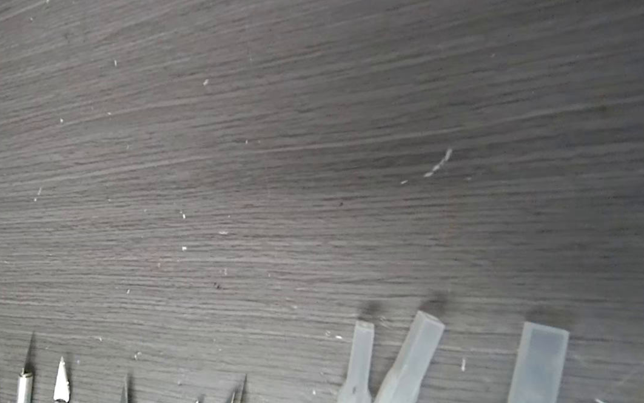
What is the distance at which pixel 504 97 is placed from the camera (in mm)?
163

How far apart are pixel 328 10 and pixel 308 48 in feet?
0.048

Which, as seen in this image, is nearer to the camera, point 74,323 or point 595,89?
point 595,89

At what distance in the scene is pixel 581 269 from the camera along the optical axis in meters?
0.157

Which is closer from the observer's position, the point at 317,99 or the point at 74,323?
the point at 317,99

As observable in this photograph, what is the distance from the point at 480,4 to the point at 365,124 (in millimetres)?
50

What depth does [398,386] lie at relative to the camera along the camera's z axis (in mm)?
154

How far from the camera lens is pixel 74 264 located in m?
0.201

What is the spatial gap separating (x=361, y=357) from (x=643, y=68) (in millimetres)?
120

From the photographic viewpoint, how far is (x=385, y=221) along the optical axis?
0.555ft

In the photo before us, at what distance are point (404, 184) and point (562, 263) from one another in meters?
0.055

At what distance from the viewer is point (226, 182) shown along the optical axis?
0.183m

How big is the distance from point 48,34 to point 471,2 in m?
0.205

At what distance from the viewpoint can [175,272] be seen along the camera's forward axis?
0.614ft

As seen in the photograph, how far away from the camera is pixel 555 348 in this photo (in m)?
0.153

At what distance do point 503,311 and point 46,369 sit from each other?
23.4 cm

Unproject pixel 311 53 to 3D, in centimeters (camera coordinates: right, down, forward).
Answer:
(-0.6, -5.5, 17.7)

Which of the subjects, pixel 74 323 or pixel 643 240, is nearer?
pixel 643 240

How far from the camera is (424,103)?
0.168 m

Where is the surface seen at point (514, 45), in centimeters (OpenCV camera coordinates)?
(6.0, -4.7, 16.3)

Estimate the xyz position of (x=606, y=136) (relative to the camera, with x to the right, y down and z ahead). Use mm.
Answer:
(85, -17, 158)
